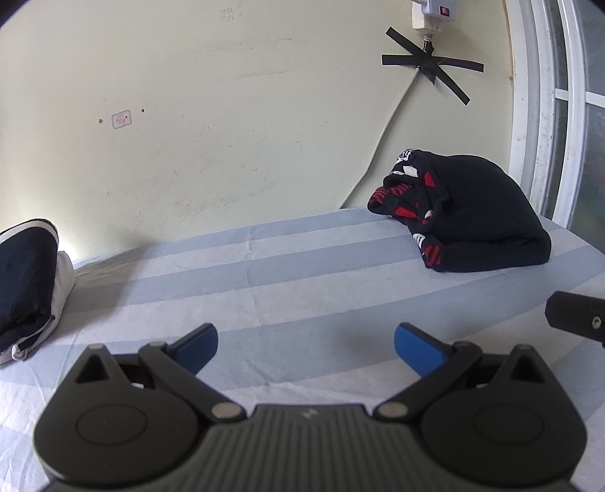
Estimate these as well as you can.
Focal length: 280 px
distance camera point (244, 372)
About 19.2 centimeters
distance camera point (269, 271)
About 30.6 centimeters
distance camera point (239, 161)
About 38.9 centimeters
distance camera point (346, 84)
About 35.9 centimeters
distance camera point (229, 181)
About 40.1 centimeters
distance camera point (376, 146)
About 41.7 centimeters
